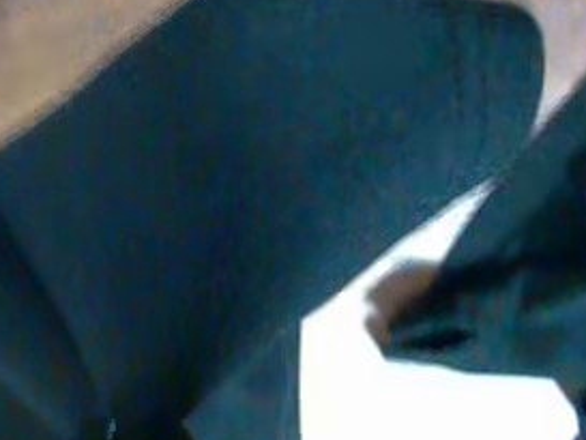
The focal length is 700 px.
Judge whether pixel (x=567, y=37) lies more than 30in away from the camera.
Nope.
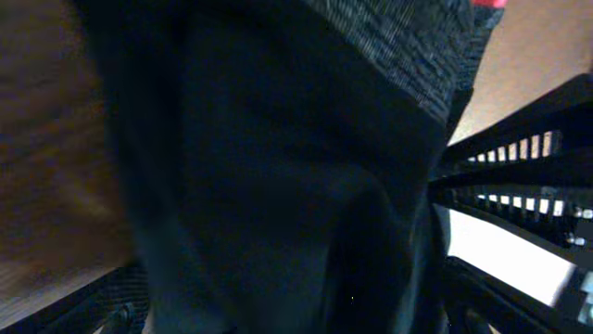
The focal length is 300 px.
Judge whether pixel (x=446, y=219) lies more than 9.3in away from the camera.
Nope.
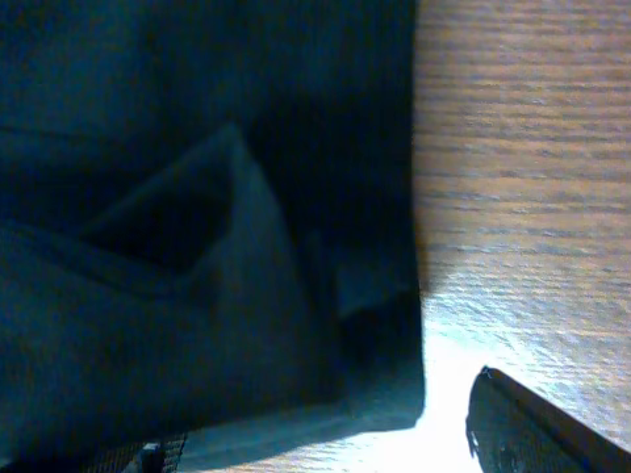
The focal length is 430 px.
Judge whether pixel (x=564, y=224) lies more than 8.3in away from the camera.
Nope.
